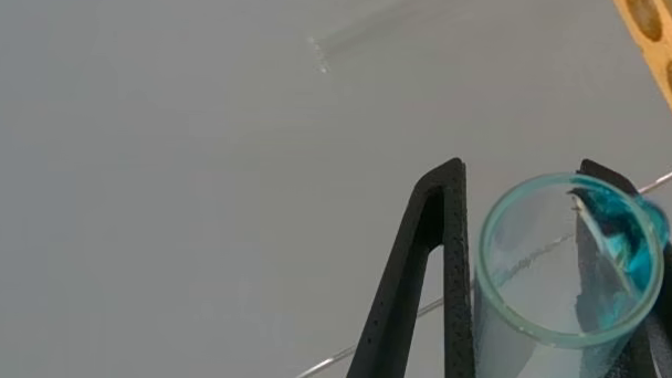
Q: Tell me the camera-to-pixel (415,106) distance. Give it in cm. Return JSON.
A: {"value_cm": 43.1}
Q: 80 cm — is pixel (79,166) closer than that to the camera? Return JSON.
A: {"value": true}
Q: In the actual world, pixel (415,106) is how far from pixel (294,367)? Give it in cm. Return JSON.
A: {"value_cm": 17.4}
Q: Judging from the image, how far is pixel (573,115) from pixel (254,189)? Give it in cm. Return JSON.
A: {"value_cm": 19.7}
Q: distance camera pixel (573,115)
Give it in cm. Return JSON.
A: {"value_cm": 41.8}
